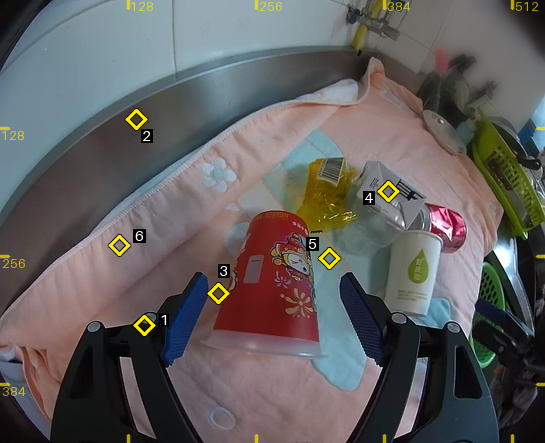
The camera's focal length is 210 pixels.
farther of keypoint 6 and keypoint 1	keypoint 6
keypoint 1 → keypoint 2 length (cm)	18
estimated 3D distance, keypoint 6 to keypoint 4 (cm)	27
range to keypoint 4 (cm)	18
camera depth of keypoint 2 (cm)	15
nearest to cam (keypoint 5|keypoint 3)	keypoint 3
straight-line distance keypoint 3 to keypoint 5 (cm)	12
